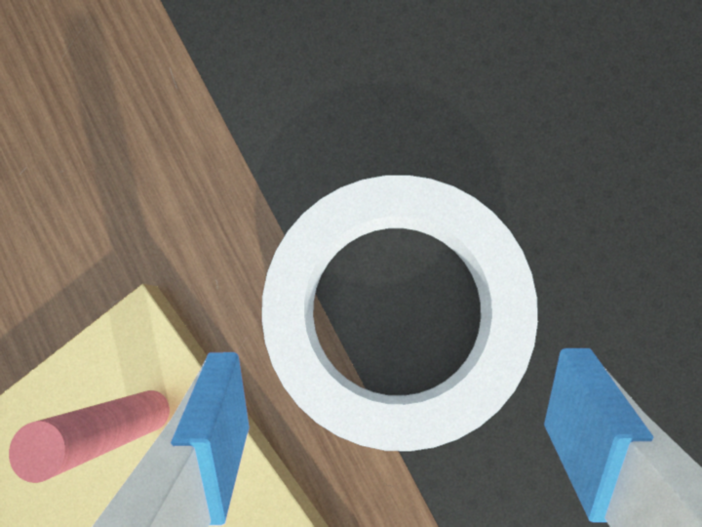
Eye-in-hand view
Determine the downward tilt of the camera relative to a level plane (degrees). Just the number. 82
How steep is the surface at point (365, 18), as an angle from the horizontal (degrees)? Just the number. 0
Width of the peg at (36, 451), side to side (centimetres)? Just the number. 1.7
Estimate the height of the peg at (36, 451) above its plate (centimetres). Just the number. 6.8
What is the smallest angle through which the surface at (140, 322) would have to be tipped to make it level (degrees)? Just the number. 0
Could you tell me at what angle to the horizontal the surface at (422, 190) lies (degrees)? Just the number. 0
